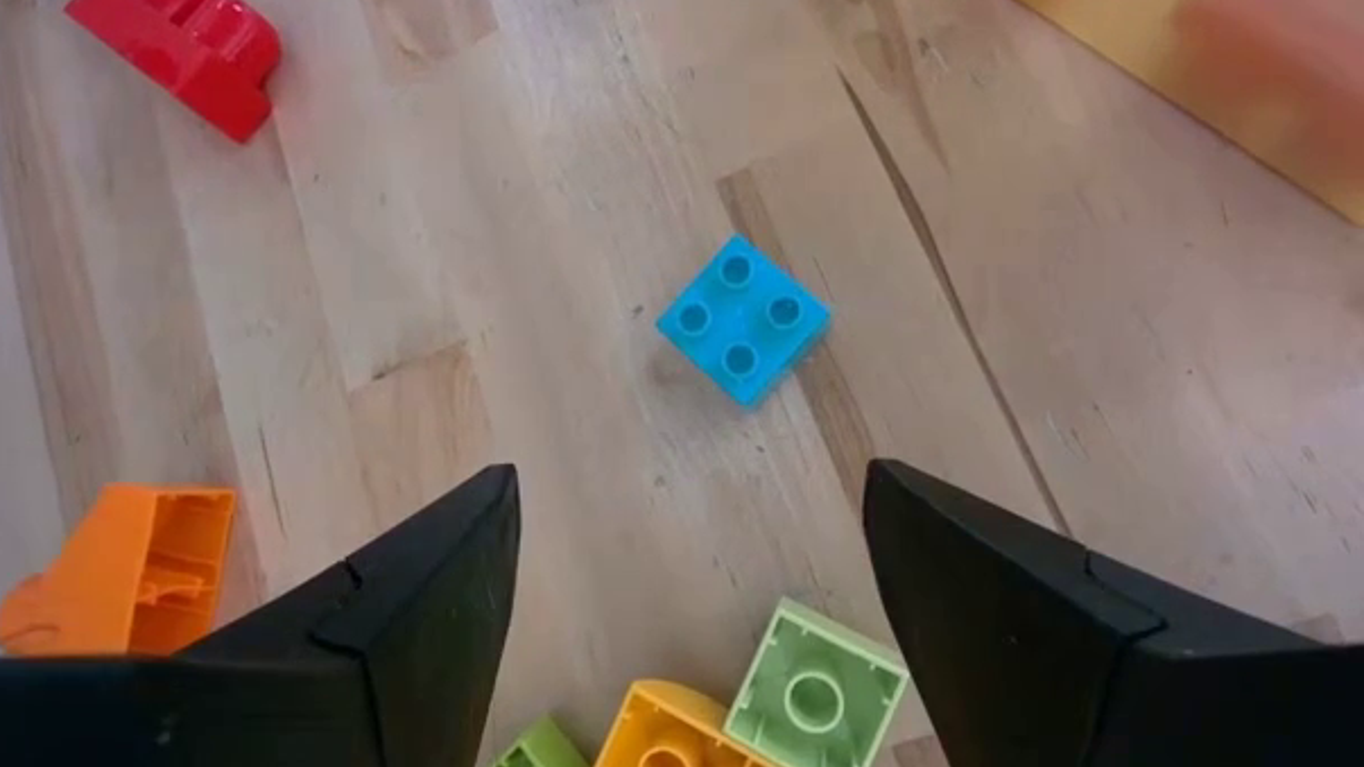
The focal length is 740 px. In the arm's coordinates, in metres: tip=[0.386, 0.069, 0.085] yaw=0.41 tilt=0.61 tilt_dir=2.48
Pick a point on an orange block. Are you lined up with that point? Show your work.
Orange block: at (695, 743)
Where the gripper would land if lowered straight down: (785, 504)
Offset right in the image ≈ -0.020 m
Offset up in the image ≈ -0.057 m
Image right, in the arm's axes = (cos(yaw), sin(yaw)) = (cos(0.41), sin(0.41)) = (0.917, 0.399)
Image up, in the arm's axes = (-sin(yaw), cos(yaw)) = (-0.399, 0.917)
Move = offset right · image right + offset up · image up = -0.020 · (0.917, 0.399) + (-0.057) · (-0.399, 0.917) = (0.004, -0.060) m
Target = tip + move = (0.386, 0.069) + (0.004, -0.060) = (0.390, 0.009) m
Distance to move = √(0.004² + (-0.060)²) = 0.060 m
Lined up (within 0.02 m)? 0.060 ≥ 0.02, so no
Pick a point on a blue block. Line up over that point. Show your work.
Blue block: at (743, 315)
Where the gripper would land if lowered straight down: (785, 504)
Offset right in the image ≈ -0.006 m
Offset up in the image ≈ 0.046 m
Image right, in the arm's axes = (cos(yaw), sin(yaw)) = (cos(0.41), sin(0.41)) = (0.917, 0.399)
Image up, in the arm's axes = (-sin(yaw), cos(yaw)) = (-0.399, 0.917)
Move = offset right · image right + offset up · image up = -0.006 · (0.917, 0.399) + 0.046 · (-0.399, 0.917) = (-0.024, 0.040) m
Target = tip + move = (0.386, 0.069) + (-0.024, 0.040) = (0.362, 0.109) m
Distance to move = √((-0.024)² + 0.040²) = 0.047 m
Lined up to begin with (within 0.02 m)? 0.047 ≥ 0.02, so no
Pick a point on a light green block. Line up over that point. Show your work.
Light green block: at (815, 697)
Where the gripper would land if lowered straight down: (785, 504)
Offset right in the image ≈ 0.008 m
Offset up in the image ≈ -0.044 m
Image right, in the arm's axes = (cos(yaw), sin(yaw)) = (cos(0.41), sin(0.41)) = (0.917, 0.399)
Image up, in the arm's axes = (-sin(yaw), cos(yaw)) = (-0.399, 0.917)
Move = offset right · image right + offset up · image up = 0.008 · (0.917, 0.399) + (-0.044) · (-0.399, 0.917) = (0.025, -0.037) m
Target = tip + move = (0.386, 0.069) + (0.025, -0.037) = (0.411, 0.032) m
Distance to move = √(0.025² + (-0.037)²) = 0.045 m
Lined up to begin with (within 0.02 m)? 0.045 ≥ 0.02, so no
